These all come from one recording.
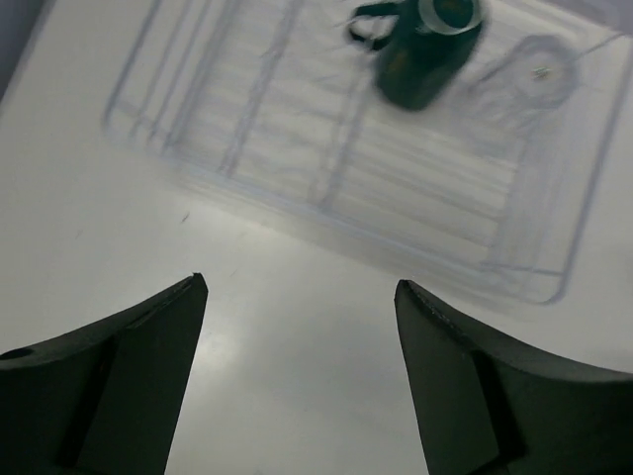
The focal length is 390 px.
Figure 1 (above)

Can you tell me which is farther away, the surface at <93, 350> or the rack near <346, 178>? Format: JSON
{"value": "rack near <346, 178>"}

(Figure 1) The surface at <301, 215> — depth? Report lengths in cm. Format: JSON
{"value_cm": 42.3}

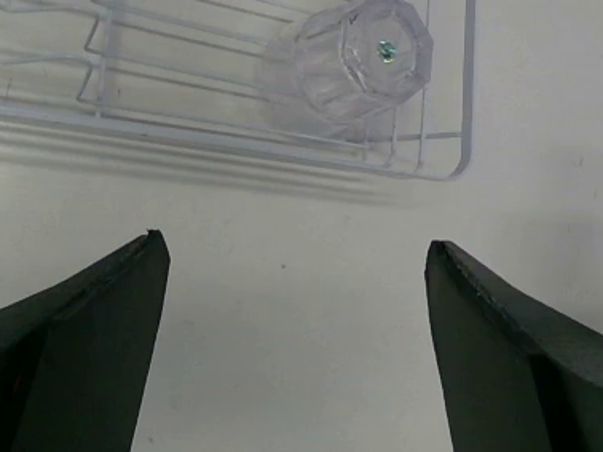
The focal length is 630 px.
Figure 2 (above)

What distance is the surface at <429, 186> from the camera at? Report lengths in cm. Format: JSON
{"value_cm": 51.6}

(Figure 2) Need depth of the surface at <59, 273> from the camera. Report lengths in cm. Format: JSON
{"value_cm": 38.8}

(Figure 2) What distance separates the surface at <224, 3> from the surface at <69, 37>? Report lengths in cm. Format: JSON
{"value_cm": 10.9}

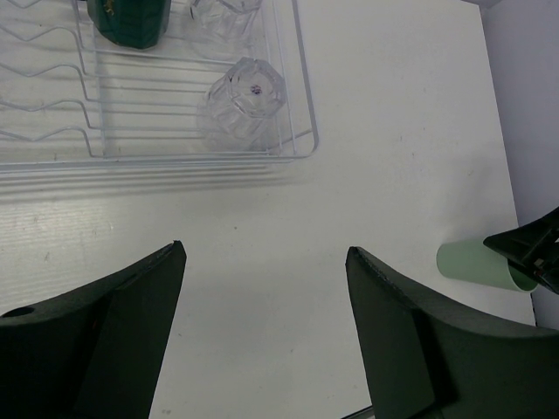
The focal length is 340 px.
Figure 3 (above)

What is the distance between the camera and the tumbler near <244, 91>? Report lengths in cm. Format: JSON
{"value_cm": 34.5}

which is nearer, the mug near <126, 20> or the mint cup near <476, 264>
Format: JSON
{"value": "mug"}

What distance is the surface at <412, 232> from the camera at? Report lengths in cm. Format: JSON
{"value_cm": 56.9}

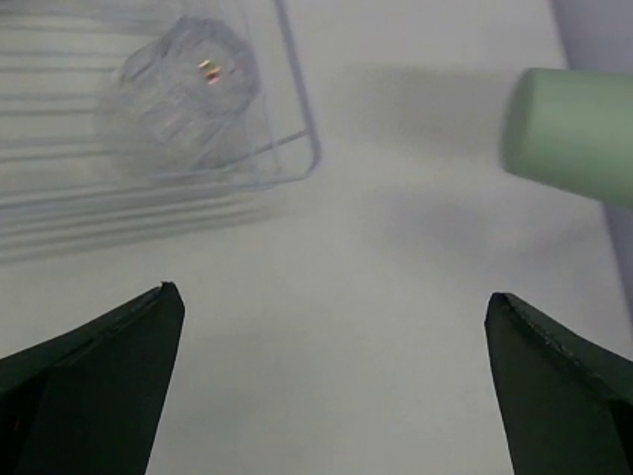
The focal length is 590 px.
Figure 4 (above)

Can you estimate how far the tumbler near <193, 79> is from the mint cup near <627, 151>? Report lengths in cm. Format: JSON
{"value_cm": 24.8}

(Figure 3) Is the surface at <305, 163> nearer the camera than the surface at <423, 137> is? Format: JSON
{"value": true}

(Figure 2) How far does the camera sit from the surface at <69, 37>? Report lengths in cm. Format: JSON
{"value_cm": 38.7}

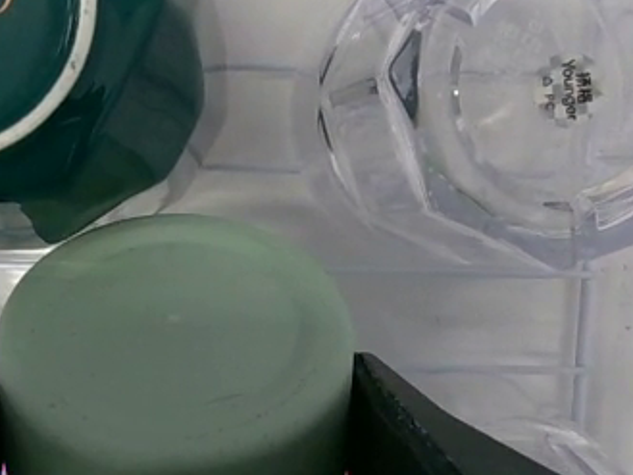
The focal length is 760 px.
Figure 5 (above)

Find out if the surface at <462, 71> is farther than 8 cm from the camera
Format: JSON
{"value": true}

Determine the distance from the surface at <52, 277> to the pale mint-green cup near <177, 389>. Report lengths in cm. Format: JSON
{"value_cm": 3.2}

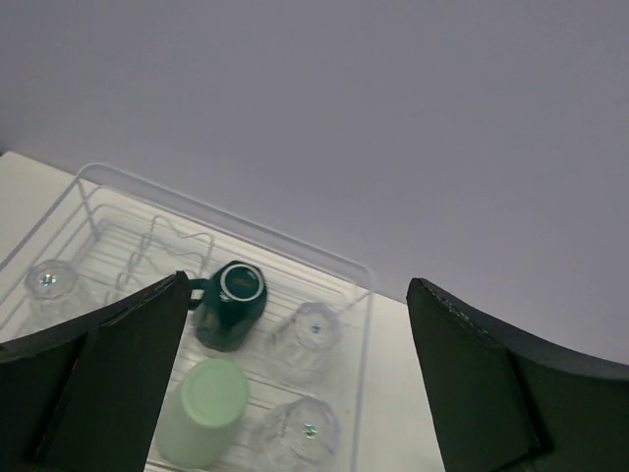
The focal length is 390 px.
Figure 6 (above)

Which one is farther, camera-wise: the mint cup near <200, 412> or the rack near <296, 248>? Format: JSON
{"value": "rack"}

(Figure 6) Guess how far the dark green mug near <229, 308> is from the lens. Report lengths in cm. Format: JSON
{"value_cm": 41.5}

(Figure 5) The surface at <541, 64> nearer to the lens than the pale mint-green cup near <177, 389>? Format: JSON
{"value": false}

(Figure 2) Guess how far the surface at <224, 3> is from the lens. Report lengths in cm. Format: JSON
{"value_cm": 43.2}

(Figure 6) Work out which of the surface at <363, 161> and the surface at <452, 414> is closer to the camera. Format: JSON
{"value": "surface at <452, 414>"}

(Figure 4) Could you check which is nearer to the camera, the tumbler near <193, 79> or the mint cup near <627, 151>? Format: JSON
{"value": "mint cup"}

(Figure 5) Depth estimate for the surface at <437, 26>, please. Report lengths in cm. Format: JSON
{"value_cm": 13.4}

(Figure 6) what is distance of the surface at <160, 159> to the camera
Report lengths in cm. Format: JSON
{"value_cm": 53.5}

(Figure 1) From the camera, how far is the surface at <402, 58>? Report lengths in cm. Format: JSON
{"value_cm": 34.2}

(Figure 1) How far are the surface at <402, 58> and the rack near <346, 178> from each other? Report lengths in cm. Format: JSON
{"value_cm": 13.5}

